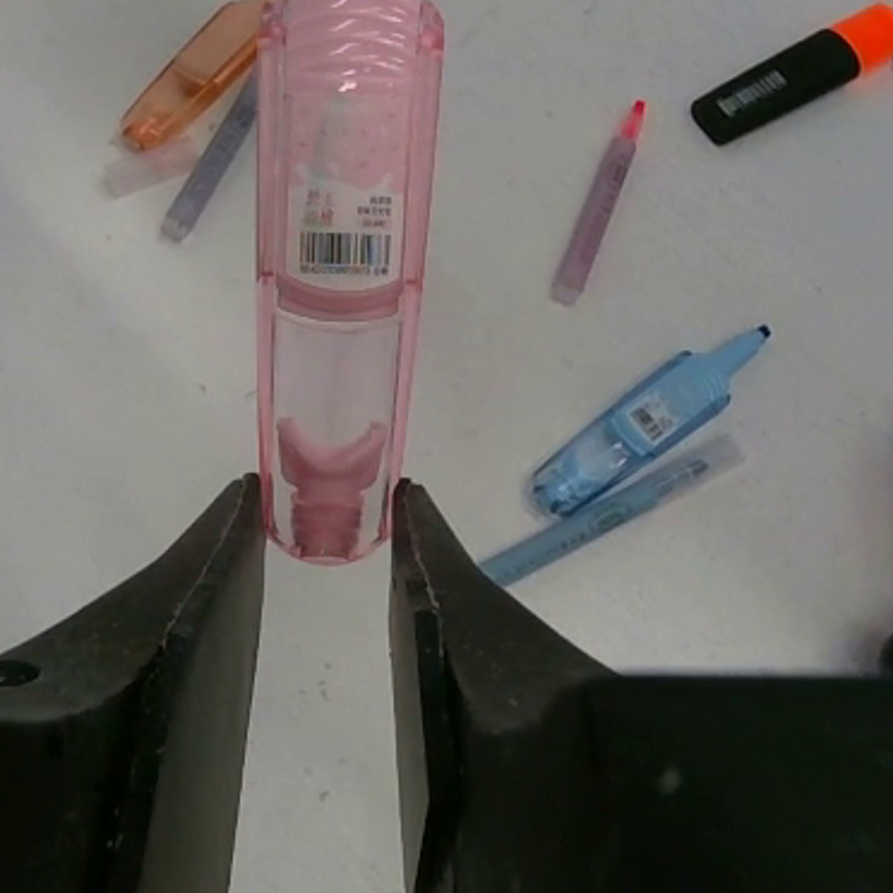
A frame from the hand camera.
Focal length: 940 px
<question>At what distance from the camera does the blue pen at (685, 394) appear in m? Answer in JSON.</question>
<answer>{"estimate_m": 0.348}</answer>
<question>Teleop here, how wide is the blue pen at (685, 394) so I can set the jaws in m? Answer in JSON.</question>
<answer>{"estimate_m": 0.026}</answer>
